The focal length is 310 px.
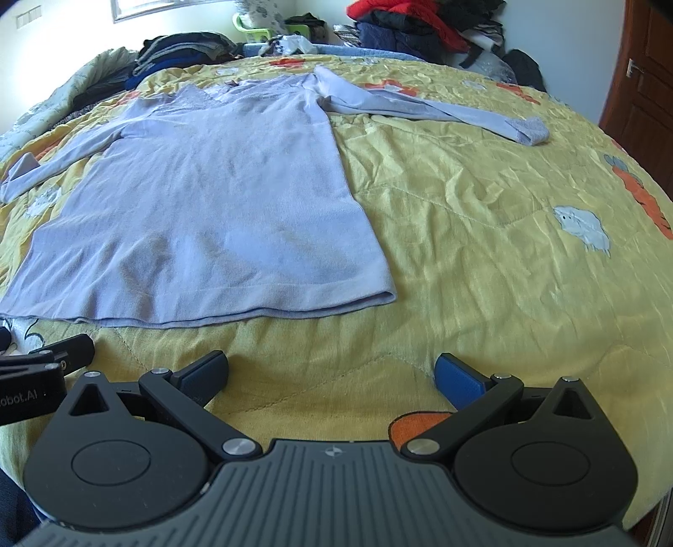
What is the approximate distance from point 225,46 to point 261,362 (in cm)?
94.0

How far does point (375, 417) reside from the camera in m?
0.131

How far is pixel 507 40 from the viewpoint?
1287 mm

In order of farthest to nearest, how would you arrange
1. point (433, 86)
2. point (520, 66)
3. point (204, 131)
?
point (520, 66) → point (433, 86) → point (204, 131)

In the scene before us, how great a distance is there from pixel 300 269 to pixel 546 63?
215.4 centimetres

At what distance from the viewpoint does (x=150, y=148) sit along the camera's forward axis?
294mm

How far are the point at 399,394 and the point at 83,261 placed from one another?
23.2 centimetres

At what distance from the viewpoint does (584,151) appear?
1.183 feet

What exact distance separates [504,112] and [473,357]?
0.489m

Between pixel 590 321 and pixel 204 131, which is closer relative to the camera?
pixel 590 321

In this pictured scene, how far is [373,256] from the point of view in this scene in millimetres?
181

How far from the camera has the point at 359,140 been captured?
0.967 feet

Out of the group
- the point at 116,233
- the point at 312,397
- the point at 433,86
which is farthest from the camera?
the point at 433,86

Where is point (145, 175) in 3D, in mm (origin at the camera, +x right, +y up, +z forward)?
(-183, 105, 254)

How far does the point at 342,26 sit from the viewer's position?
4.336 feet

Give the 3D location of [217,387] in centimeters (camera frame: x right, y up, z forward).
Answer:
(-5.1, -4.6, 12.7)

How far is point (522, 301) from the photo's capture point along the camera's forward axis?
0.550 ft

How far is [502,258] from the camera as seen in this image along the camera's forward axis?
7.53 inches

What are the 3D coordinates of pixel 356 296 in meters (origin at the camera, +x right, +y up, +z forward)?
(0.012, -0.007, 0.163)

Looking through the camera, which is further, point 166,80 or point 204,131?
point 166,80

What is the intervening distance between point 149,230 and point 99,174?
16.3 centimetres

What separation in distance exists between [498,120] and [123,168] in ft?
1.618
